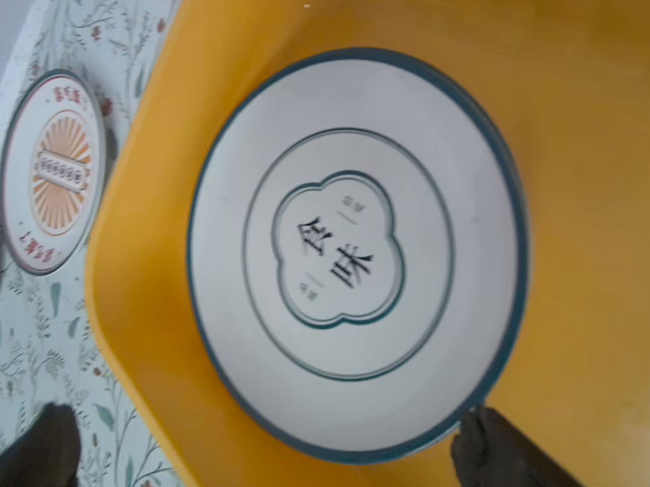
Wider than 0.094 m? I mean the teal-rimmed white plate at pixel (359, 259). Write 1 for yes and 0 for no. 1
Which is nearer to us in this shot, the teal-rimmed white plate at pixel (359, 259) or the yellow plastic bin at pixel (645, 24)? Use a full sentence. Comparing the teal-rimmed white plate at pixel (359, 259) with the yellow plastic bin at pixel (645, 24), the nearer to the camera is the yellow plastic bin.
